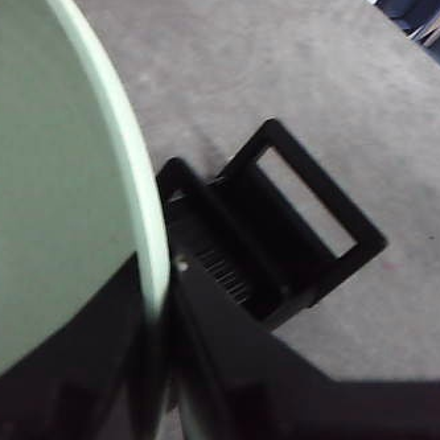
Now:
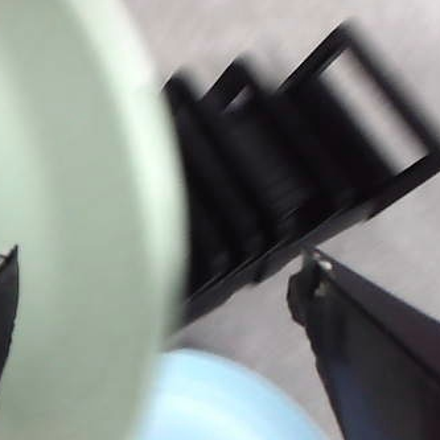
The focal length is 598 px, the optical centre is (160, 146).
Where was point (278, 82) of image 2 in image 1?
[210, 179]
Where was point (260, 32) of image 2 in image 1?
[192, 128]
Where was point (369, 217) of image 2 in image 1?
[311, 304]
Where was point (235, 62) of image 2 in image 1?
[166, 165]
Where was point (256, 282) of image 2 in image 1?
hidden
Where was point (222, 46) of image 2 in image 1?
[155, 146]
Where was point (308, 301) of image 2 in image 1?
on the gripper
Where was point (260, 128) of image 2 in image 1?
[195, 228]
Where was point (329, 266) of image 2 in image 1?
on the gripper
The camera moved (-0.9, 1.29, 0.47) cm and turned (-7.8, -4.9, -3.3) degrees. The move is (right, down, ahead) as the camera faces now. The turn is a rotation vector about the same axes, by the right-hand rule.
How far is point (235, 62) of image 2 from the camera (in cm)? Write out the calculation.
Same point in image 1: (166, 165)
Lens distortion: small
With the camera's turn undone = (166, 165) rotated by (7.8, 4.9, 3.3) degrees = (219, 85)
Shift in y = 85 - 62 = 23 px
Pixels from centre = 85 - 146 = -61 px
Depth = (focal length * move down - pixels from centre * move ahead) / shift = (598 * 1.29 - (-61) * 0.47) / 23 = (771.42 - (-28.67)) / 23 = 800.09 / 23 = 34.8 cm
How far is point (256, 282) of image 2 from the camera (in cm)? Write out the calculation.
Same point in image 1: hidden, so can't triangulate
Depth ~ 35.8 cm
